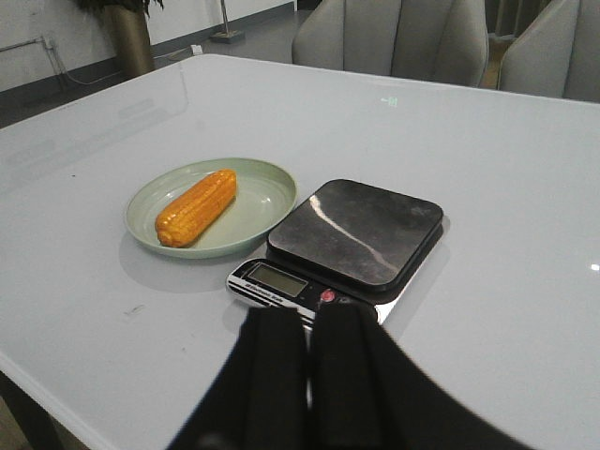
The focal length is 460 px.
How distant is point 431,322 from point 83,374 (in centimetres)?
28.9

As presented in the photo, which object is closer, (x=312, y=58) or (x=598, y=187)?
(x=598, y=187)

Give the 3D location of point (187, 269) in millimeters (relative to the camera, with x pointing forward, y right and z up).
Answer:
(475, -112, -57)

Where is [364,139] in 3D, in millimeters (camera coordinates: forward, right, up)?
(699, 101, 113)

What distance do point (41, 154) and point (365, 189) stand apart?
0.538 meters

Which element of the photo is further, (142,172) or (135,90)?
(135,90)

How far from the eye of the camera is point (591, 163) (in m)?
0.591

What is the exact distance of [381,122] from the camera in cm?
74.8

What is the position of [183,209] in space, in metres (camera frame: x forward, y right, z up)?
(0.486, -0.120, 0.005)

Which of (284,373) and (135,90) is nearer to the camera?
(284,373)

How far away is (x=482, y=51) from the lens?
992mm

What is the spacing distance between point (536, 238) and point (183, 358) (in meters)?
0.363

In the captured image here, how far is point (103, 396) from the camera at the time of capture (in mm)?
358

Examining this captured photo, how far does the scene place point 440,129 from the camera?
0.709 metres

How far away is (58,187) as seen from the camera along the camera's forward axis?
0.642 m

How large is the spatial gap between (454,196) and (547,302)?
0.590ft

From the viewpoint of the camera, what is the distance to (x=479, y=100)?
79.4 cm

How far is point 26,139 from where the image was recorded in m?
0.795

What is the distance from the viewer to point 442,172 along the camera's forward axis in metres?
0.602

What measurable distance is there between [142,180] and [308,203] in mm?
277

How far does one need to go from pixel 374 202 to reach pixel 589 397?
0.244 meters

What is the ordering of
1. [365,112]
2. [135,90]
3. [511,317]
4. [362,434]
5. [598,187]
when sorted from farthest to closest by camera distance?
[135,90], [365,112], [598,187], [511,317], [362,434]

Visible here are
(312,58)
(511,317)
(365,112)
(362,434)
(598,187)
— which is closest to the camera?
(362,434)
